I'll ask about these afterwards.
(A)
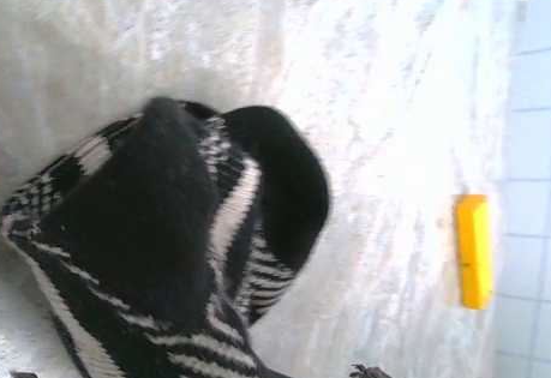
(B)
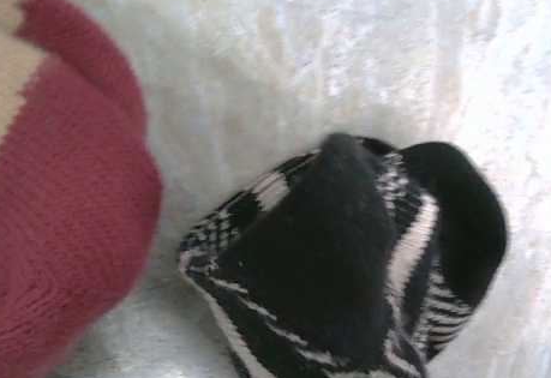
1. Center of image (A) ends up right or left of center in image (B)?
right
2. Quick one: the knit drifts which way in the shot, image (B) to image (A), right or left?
left
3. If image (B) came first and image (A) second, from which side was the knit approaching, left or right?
right
